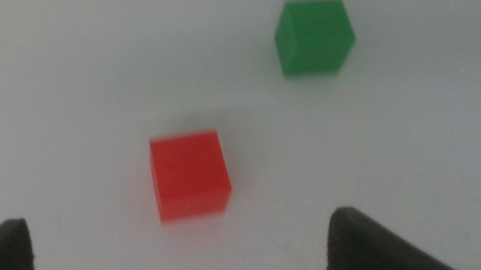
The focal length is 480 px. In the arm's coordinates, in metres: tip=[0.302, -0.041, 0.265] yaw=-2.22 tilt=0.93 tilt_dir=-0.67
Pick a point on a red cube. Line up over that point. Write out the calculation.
Red cube: at (191, 177)
Going straight down, the gripper lands: below the picture
Offset right in the picture ~ 0.011 m
Offset up in the picture ~ 0.105 m
Picture right, in the arm's axes = (cos(yaw), sin(yaw)) = (cos(-2.22), sin(-2.22)) = (-0.605, -0.797)
Picture up, in the arm's axes = (-sin(yaw), cos(yaw)) = (0.797, -0.605)
Move = offset right * picture right + offset up * picture up = 0.011 * (-0.605, -0.797) + 0.105 * (0.797, -0.605) = (0.077, -0.072) m
New position = tip + move = (0.302, -0.041) + (0.077, -0.072) = (0.379, -0.113) m
Length of the move = sqrt(0.077**2 + (-0.072)**2) = 0.105 m
Lined up already (within 0.02 m)? 0.105 >= 0.02, so no
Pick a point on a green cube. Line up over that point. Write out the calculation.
Green cube: at (314, 35)
Going straight down, the gripper lands: below the picture
Offset right in the picture ~ 0.122 m
Offset up in the picture ~ 0.233 m
Picture right, in the arm's axes = (cos(yaw), sin(yaw)) = (cos(-2.22), sin(-2.22)) = (-0.605, -0.797)
Picture up, in the arm's axes = (-sin(yaw), cos(yaw)) = (0.797, -0.605)
Move = offset right * picture right + offset up * picture up = 0.122 * (-0.605, -0.797) + 0.233 * (0.797, -0.605) = (0.112, -0.238) m
New position = tip + move = (0.302, -0.041) + (0.112, -0.238) = (0.414, -0.279) m
Length of the move = sqrt(0.112**2 + (-0.238)**2) = 0.263 m
Lined up already (within 0.02 m)? 0.263 >= 0.02, so no
